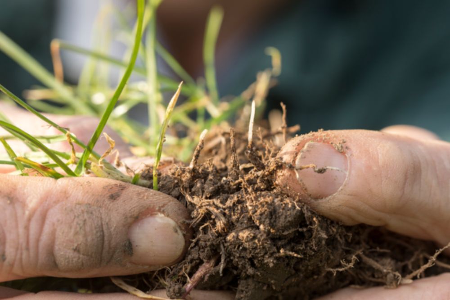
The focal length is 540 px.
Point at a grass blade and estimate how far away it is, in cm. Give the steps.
Position in the image: (163, 136)
Edges: (153, 188), (182, 81)
Size in pixels = √((182 − 153)² + (188 − 81)²) = 111 px
Physical size ≈ 2.8 cm
Distance from the camera = focal length × physical size ÷ size in pixels = 540 × 2.8 ÷ 111 = 13.6 cm
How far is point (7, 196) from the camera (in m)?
0.128
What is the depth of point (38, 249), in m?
0.128
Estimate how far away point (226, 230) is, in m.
0.132
